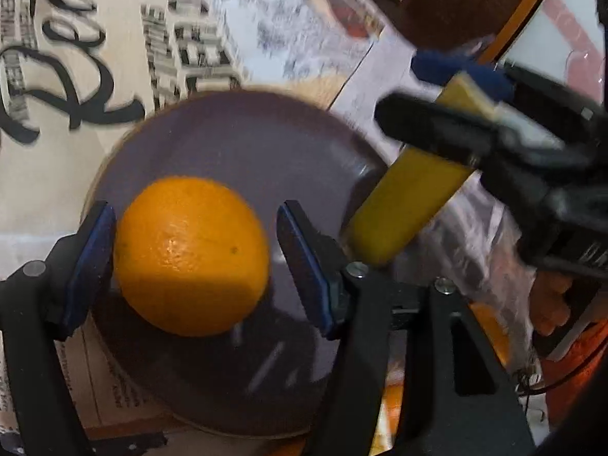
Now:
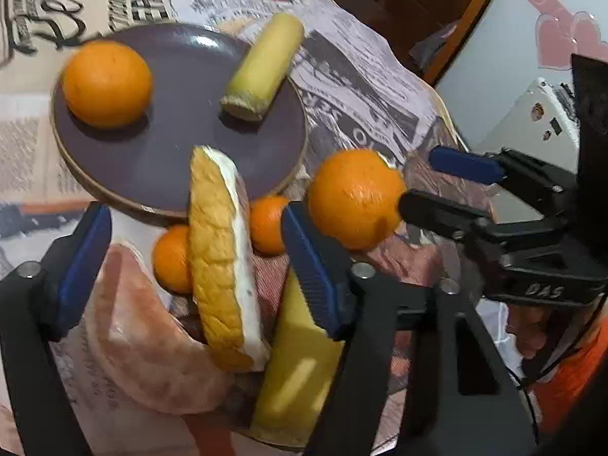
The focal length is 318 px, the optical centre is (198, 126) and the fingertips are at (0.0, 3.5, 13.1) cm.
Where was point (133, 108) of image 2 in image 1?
[234, 311]
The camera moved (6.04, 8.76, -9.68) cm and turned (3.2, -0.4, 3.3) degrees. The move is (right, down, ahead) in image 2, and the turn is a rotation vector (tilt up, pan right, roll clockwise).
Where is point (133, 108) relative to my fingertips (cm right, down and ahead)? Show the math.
In image 1: (234, 311)
Lens distortion: large, but it has little effect on this depth
With the camera's turn undone = (234, 311) rotated by (-3.2, 0.4, -3.3) degrees = (249, 333)
Shift in y = 333 − 108 = 225 px
Pixels from centre = 333 − 126 = 207 px
Depth = (focal length × move down − pixels from centre × move ahead) / shift = (318 × 8.76 − 207 × (-9.68)) / 225 = (2785.68 − (-2003.76)) / 225 = 4789.44 / 225 = 21.3 cm
Right of the camera = (x − centre x) × depth / focal length = (133 − 198) × 21.3 / 318 = -4.4 cm
Down from the camera = (y − centre y) × depth / focal length = (108 − 126) × 21.3 / 318 = -1.2 cm
From the fingertips = (right, down, depth) − fingertips = (-4.4, -1.2, 21.3) − (0.0, 3.5, 13.1) = (-4.4, -4.7, 8.2) cm
Would the fingertips close on that exact spot? no
